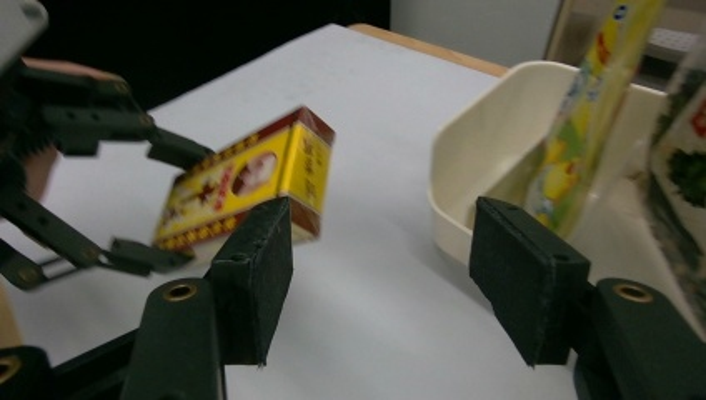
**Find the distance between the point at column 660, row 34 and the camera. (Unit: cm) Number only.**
139.2

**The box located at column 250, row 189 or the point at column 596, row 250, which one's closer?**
box located at column 250, row 189

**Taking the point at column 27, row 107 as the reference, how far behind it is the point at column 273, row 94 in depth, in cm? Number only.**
27.6

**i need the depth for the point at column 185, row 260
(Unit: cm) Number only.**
18.9

